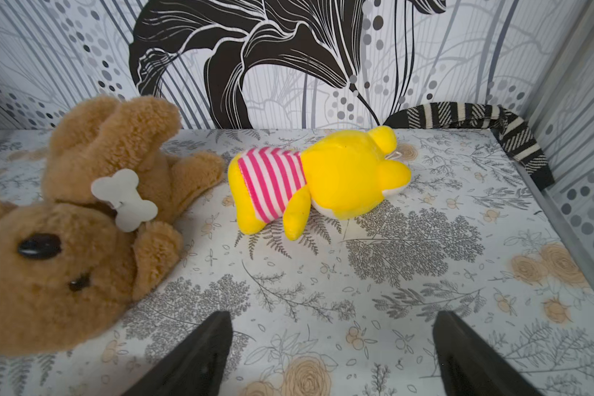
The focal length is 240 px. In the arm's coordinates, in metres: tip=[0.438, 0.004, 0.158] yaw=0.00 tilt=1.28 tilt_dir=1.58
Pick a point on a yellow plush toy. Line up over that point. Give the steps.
Yellow plush toy: pixel (341, 177)
Where the gripper would land: (337, 393)
Gap right in the picture ≈ 0.006 m
Gap up in the picture ≈ 0.154 m
Picture right, in the arm's axes = (cos(yaw), sin(yaw)) = (cos(0.00), sin(0.00)) = (1.000, 0.000)
Picture up, in the arm's axes = (-sin(yaw), cos(yaw)) = (0.000, 1.000)
Move = gap right × picture right + gap up × picture up = 0.006 × (1.000, 0.000) + 0.154 × (0.000, 1.000) = (0.006, 0.154) m
Target = tip + move = (0.438, 0.004) + (0.006, 0.154) = (0.444, 0.158) m
Length of the move = √(0.006² + 0.154²) = 0.154 m
Lined up before moving (within 0.02 m)? 0.154 ≥ 0.02, so no
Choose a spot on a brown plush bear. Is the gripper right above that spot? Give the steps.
Brown plush bear: pixel (72, 269)
Where the gripper would land: (337, 393)
Gap right in the picture ≈ -0.197 m
Gap up in the picture ≈ 0.056 m
Picture right, in the arm's axes = (cos(yaw), sin(yaw)) = (cos(0.00), sin(0.00)) = (1.000, 0.000)
Picture up, in the arm's axes = (-sin(yaw), cos(yaw)) = (0.000, 1.000)
Move = gap right × picture right + gap up × picture up = -0.197 × (1.000, 0.000) + 0.056 × (0.000, 1.000) = (-0.197, 0.056) m
Target = tip + move = (0.438, 0.004) + (-0.197, 0.056) = (0.241, 0.060) m
Length of the move = √((-0.197)² + 0.056²) = 0.205 m
Lined up (within 0.02 m)? 0.205 ≥ 0.02, so no
